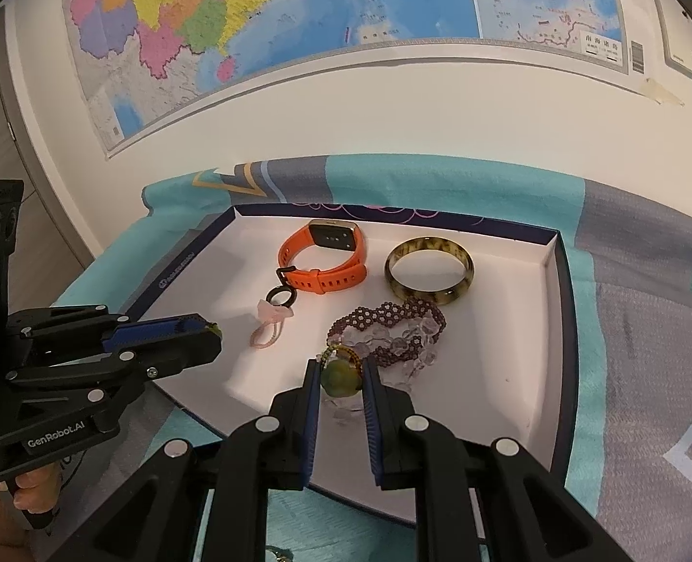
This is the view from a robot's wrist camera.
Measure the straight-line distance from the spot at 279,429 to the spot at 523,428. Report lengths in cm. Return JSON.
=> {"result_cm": 11.6}
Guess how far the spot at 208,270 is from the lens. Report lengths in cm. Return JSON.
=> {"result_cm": 24.9}
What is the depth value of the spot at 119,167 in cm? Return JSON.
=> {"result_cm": 51.0}
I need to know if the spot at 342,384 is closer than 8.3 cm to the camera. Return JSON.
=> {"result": false}
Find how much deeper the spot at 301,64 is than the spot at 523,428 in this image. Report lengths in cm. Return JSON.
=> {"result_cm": 12.6}
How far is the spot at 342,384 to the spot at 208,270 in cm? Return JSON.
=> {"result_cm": 18.7}
